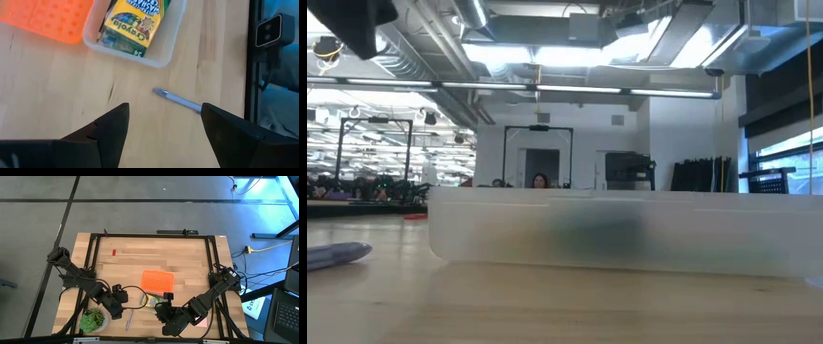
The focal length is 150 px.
How far ahead of the fingertips is the pen at x=180, y=100, measured along the gripper's pointing direction?
12.5 cm.

From the jaws, how far left or right is the pen at x=180, y=100?
Right: 3.7 cm.

